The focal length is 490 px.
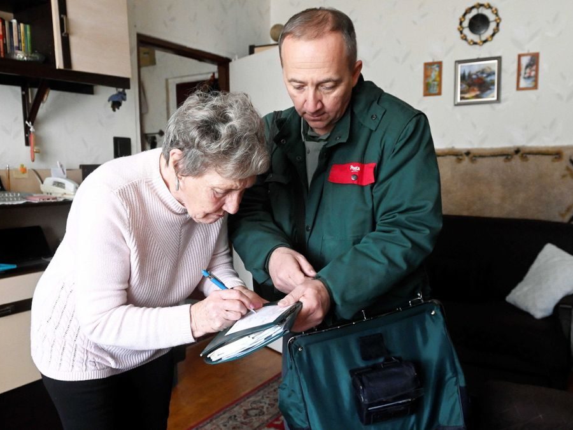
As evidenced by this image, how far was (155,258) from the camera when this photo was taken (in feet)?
3.62

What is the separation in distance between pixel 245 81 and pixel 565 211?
7.69 feet

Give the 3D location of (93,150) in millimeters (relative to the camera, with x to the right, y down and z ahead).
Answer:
(-1130, -381, 2869)

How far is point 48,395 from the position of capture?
222 cm

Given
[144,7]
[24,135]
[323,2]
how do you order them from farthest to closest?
[323,2]
[144,7]
[24,135]

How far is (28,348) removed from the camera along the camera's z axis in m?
2.11

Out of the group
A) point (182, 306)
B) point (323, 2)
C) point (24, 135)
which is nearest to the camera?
point (182, 306)

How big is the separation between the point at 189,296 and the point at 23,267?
1221mm

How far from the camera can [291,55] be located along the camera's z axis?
1.12 m

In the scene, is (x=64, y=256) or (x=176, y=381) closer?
(x=64, y=256)

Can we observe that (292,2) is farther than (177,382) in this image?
Yes

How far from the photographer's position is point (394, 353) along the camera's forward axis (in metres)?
1.11

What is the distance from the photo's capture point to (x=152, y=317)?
991mm

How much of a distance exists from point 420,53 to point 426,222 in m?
2.76

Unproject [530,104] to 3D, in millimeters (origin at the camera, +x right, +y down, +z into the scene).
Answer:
(1551, -702, 3184)

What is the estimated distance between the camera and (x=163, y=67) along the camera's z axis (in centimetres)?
517

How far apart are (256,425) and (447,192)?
6.61 feet

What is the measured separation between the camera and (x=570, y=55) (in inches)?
120

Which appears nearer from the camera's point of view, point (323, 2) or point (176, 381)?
point (176, 381)

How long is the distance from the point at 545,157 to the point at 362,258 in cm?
260

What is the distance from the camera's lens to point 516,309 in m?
2.74

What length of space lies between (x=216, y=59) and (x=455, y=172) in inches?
77.5

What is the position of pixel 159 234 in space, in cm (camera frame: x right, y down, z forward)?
(-28, 4, 110)
